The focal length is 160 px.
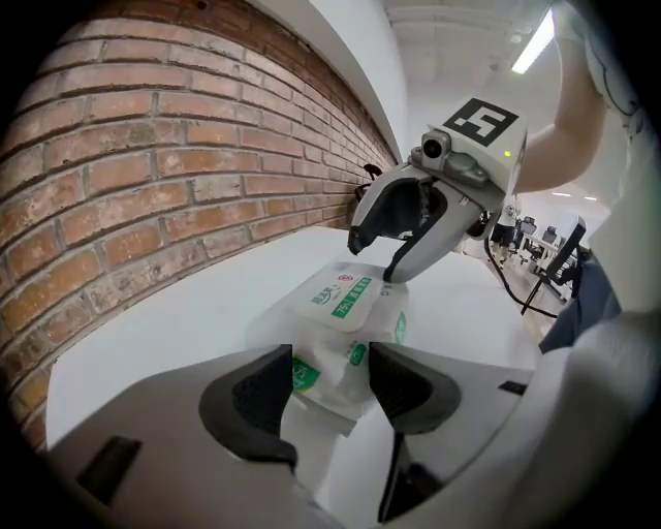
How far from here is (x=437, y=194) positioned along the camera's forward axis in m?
0.113

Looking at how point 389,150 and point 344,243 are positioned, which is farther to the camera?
point 389,150

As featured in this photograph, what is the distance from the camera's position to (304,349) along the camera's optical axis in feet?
0.356

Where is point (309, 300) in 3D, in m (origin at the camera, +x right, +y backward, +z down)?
(-0.022, -0.142, 0.033)

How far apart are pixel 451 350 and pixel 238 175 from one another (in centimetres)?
49.2

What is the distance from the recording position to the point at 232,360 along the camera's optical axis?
0.068 m

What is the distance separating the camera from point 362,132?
2.727 ft

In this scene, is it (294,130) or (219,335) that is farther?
(294,130)

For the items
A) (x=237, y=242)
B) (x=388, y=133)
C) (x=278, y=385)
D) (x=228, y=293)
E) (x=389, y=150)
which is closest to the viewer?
(x=278, y=385)

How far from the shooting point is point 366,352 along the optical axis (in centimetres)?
11.2

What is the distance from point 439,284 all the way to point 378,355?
234 mm

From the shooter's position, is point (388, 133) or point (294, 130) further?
point (388, 133)

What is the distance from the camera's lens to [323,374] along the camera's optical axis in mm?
101

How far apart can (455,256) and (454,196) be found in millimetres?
387

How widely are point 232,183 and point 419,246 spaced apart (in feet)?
1.265

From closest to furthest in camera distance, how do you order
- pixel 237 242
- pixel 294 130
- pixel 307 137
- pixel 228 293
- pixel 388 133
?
1. pixel 228 293
2. pixel 237 242
3. pixel 294 130
4. pixel 307 137
5. pixel 388 133

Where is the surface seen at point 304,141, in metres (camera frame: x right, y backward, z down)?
(-0.098, -0.445, -0.425)

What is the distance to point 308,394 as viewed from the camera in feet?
0.321

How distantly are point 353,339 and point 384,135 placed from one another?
1.665 m

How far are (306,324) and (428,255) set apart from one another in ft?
0.361

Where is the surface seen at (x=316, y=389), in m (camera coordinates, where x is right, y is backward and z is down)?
(-0.012, -0.099, 0.094)

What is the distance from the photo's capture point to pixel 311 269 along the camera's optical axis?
0.299 meters

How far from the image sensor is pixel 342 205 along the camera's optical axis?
2.722ft
